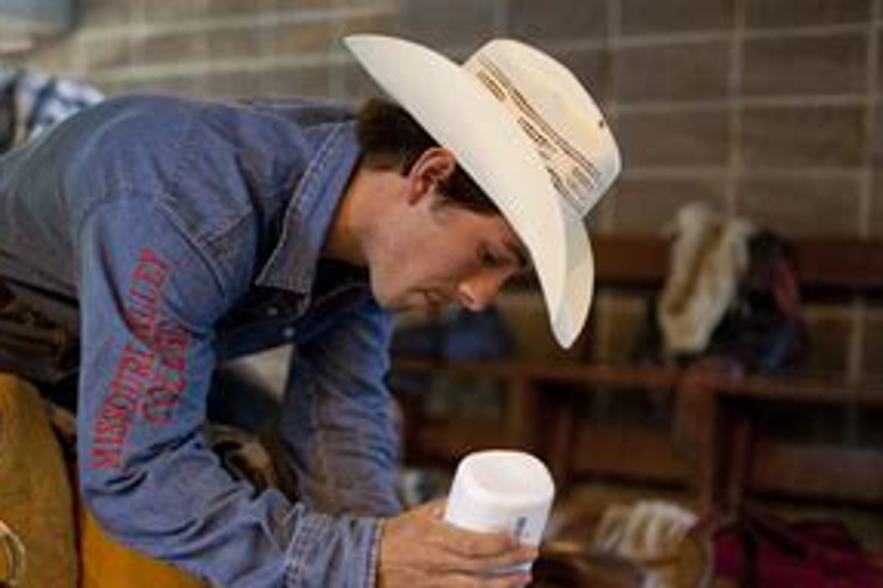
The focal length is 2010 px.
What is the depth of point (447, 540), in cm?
195.8
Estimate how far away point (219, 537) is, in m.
2.019
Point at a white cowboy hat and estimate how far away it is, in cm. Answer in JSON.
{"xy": [515, 149], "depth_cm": 195.8}
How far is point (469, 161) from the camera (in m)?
1.963
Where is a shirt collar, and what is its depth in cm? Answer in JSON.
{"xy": [312, 213], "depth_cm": 212.0}
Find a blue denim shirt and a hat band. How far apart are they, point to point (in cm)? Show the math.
Blue denim shirt: pixel (204, 300), depth: about 205.1 cm
Hat band: pixel (546, 140), depth: about 198.9 cm
Difference in the image plane: about 37.5 cm
Depth difference = 205.1 - 198.9 = 6.2 cm
Total distance = sqrt(difference in the image plane^2 + depth difference^2) = sqrt(37.5^2 + 6.2^2) = 38.0 cm
